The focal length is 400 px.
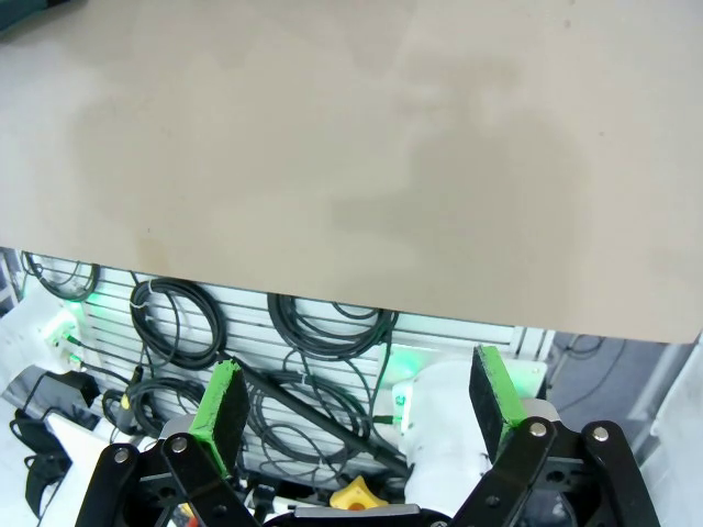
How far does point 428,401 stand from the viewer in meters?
0.500

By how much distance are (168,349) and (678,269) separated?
735 millimetres

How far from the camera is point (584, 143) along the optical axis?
0.261 m

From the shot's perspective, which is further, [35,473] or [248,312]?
[35,473]

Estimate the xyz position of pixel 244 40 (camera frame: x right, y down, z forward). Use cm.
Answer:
(-8.7, -19.2, 27.7)

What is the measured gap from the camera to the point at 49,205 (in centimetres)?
39.8

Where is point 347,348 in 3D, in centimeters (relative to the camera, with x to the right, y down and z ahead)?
(-0.6, 10.5, 56.3)

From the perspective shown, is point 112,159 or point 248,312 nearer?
point 112,159

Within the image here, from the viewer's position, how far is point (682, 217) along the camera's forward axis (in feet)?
0.857

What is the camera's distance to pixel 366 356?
1.877 ft

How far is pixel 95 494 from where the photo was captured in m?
0.073

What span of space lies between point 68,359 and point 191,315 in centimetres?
35.3

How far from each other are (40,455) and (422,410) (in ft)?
8.380

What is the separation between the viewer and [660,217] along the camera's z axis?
0.878 feet

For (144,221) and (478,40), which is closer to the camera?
(478,40)

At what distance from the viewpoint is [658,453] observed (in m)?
1.329

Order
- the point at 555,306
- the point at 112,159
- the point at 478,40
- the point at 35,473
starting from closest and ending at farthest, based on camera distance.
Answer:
the point at 478,40 → the point at 555,306 → the point at 112,159 → the point at 35,473

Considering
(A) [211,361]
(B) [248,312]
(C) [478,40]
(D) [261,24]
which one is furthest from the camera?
(A) [211,361]

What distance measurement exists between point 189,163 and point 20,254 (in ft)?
2.185

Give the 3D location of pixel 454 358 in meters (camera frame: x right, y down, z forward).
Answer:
(0.143, 0.116, 0.534)

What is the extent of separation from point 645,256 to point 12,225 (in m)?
0.781

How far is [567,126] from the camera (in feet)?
0.850

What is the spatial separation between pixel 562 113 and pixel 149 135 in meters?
0.361
